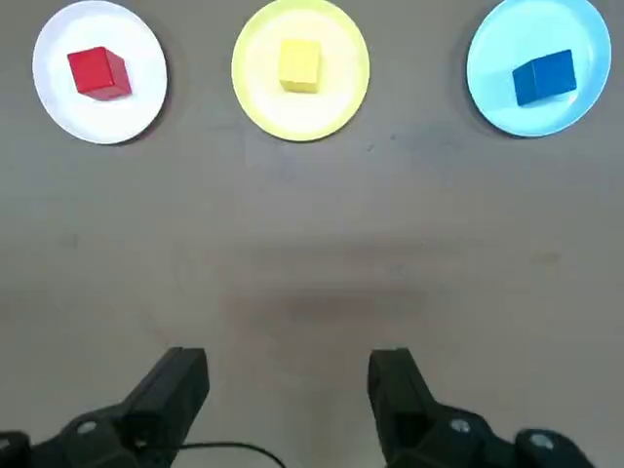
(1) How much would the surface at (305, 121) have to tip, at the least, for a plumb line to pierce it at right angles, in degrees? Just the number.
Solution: 3
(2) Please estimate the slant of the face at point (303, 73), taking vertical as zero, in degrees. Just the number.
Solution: 84
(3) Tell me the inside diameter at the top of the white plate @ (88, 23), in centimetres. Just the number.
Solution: 16.8
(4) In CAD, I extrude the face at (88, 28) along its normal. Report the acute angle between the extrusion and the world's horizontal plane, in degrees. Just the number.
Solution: 85
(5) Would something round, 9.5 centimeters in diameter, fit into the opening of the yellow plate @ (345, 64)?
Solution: yes
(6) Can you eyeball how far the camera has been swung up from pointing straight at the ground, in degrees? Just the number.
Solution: 9
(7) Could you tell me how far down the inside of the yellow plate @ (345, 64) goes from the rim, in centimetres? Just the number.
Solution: 1.2
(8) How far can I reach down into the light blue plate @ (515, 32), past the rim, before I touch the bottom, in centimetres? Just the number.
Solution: 1.4
